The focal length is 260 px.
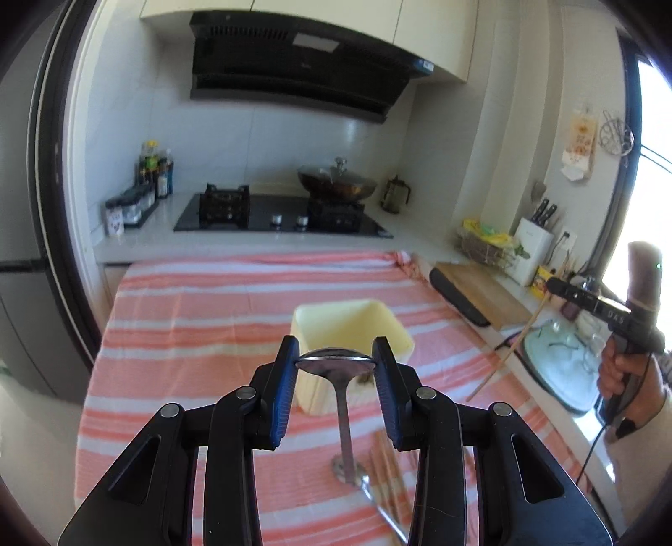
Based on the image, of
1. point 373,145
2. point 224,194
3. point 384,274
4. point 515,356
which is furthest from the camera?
point 373,145

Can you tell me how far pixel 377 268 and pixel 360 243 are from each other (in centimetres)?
9.8

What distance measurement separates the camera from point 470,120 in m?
0.799

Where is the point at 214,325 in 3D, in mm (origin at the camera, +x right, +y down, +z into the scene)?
(-236, 94, 470)

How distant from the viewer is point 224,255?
644mm

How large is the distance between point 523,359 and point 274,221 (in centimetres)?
80.4

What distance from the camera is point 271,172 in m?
1.120

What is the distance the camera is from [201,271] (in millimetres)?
595

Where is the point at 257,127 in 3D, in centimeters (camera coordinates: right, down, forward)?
(-33.7, -66.7, 97.9)

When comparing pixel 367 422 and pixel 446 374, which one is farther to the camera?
pixel 446 374

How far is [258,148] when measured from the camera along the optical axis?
3.397 ft

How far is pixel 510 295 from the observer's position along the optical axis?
68.8 centimetres

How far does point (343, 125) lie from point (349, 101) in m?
0.153

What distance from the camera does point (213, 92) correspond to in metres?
0.755

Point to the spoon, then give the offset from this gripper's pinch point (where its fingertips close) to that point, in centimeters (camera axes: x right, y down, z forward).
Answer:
(336, 366), offset (0.2, 0.7, -1.2)

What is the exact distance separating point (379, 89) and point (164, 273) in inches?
41.99

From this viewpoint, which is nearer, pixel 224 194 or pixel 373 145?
pixel 224 194

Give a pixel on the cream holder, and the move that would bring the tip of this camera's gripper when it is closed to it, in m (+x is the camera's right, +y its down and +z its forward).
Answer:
(349, 324), offset (0.026, 0.042, 0.298)

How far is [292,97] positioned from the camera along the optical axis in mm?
873
